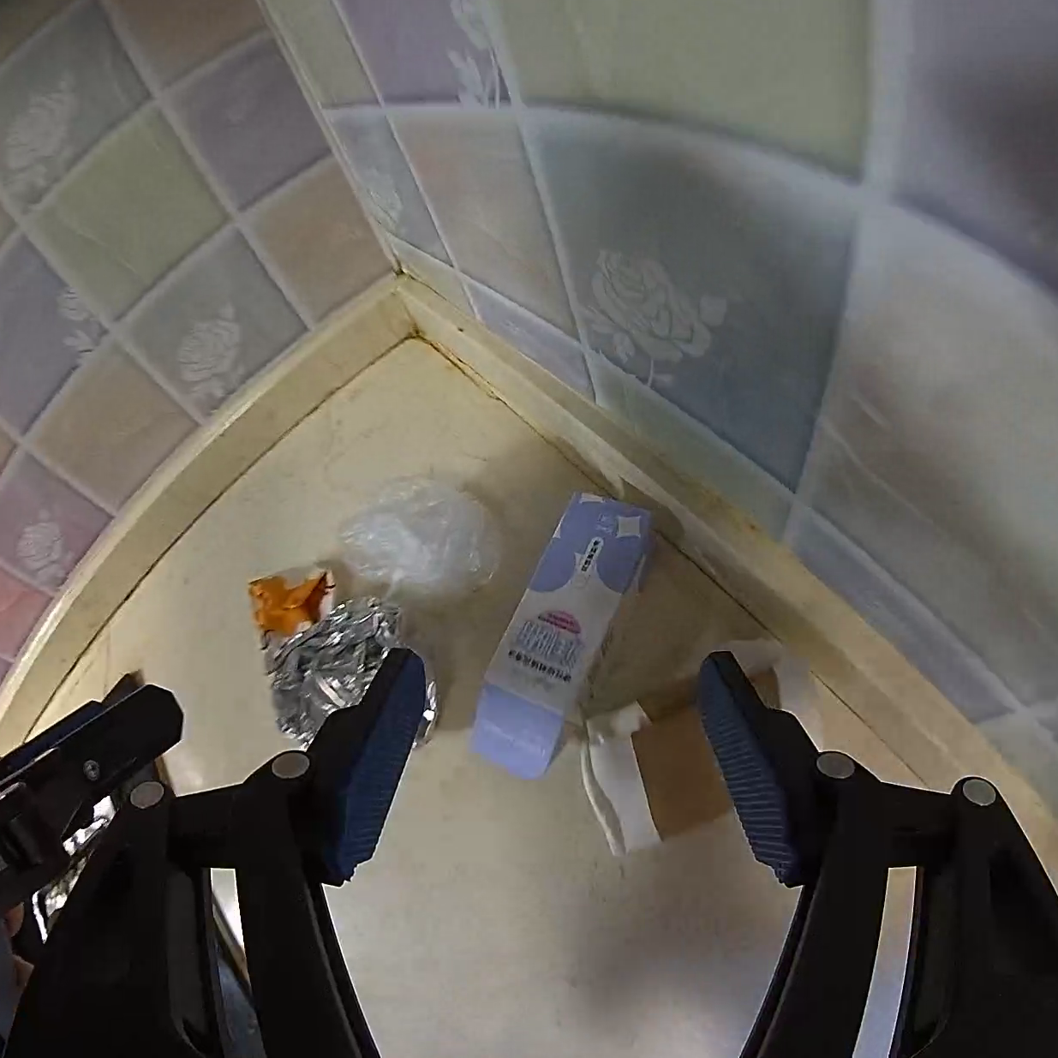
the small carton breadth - 4cm
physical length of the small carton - 11cm
